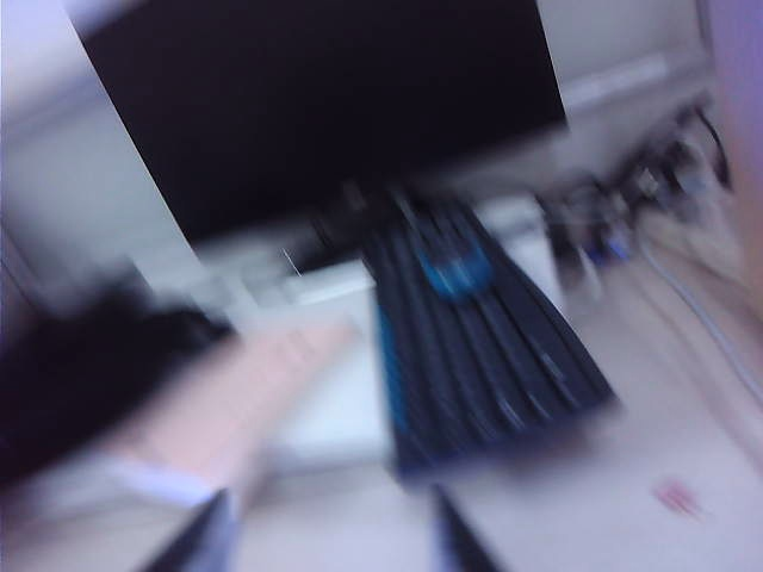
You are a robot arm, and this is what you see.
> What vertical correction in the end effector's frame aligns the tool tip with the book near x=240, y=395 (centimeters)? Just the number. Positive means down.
27.1
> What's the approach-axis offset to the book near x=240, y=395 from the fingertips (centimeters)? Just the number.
31.3
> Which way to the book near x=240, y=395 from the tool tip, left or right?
left
